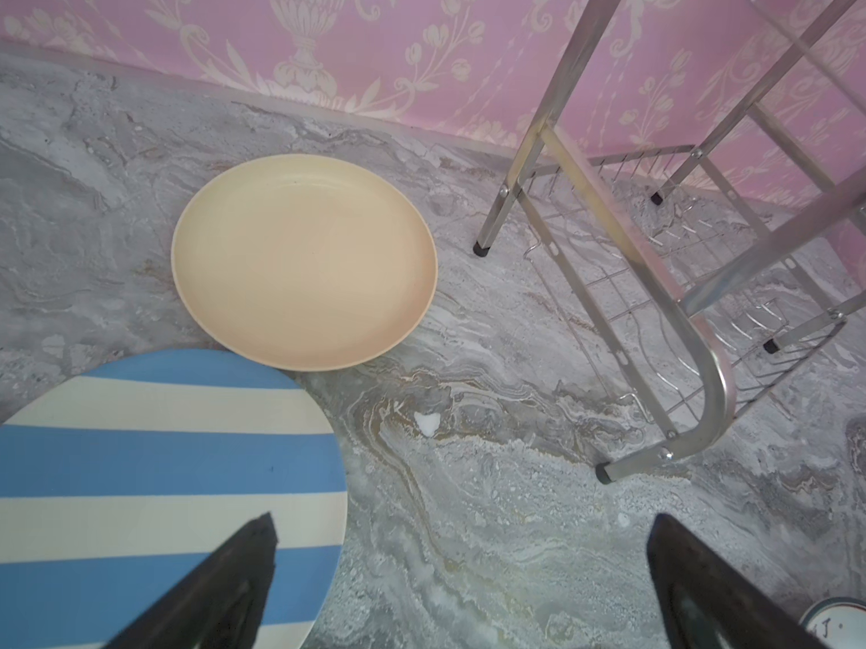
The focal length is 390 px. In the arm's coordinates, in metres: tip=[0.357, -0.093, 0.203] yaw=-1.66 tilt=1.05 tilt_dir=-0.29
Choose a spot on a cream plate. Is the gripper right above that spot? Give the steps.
Cream plate: at (307, 269)
Where the gripper would land: (364, 557)
Offset right in the picture ≈ -0.072 m
Offset up in the picture ≈ 0.196 m
Picture right, in the arm's axes = (cos(yaw), sin(yaw)) = (cos(-1.66), sin(-1.66)) = (-0.089, -0.996)
Picture up, in the arm's axes = (-sin(yaw), cos(yaw)) = (0.996, -0.089)
Move = offset right × picture right + offset up × picture up = -0.072 × (-0.089, -0.996) + 0.196 × (0.996, -0.089) = (0.202, 0.054) m
New position = tip + move = (0.357, -0.093) + (0.202, 0.054) = (0.559, -0.039) m
Distance to move = √(0.202² + 0.054²) = 0.209 m
Lined up (within 0.02 m)? 0.209 ≥ 0.02, so no
